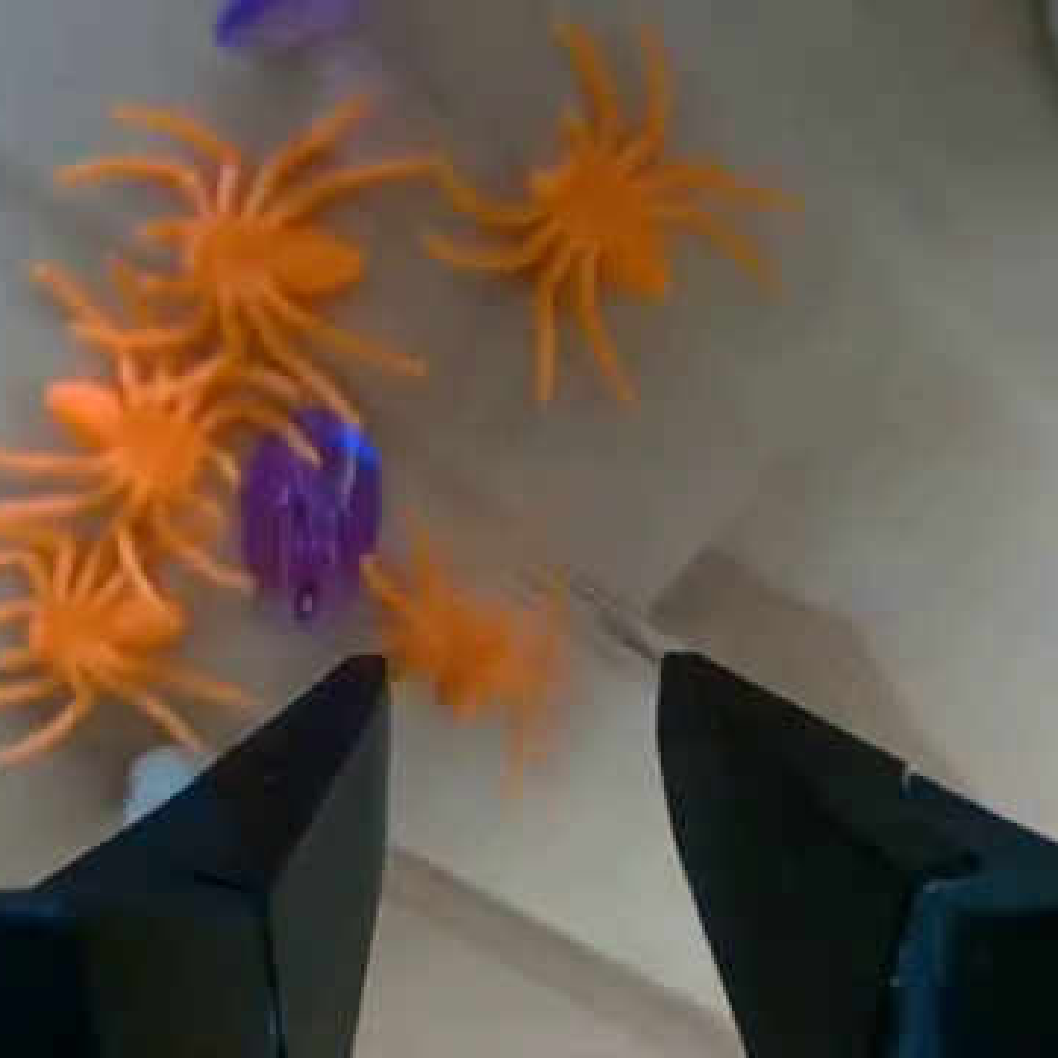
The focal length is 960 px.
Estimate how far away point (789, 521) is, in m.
0.110
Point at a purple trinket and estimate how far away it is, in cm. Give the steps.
Location: (304, 515)
Edge pixels: (239, 515), (380, 515)
Size in pixels = 380 − 239 = 141 px
Real size ≈ 1.5 cm
Depth = focal length × real size / size in pixels = 960 × 1.5 / 141 = 10.2 cm
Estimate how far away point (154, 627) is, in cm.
10.5
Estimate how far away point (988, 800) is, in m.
0.131
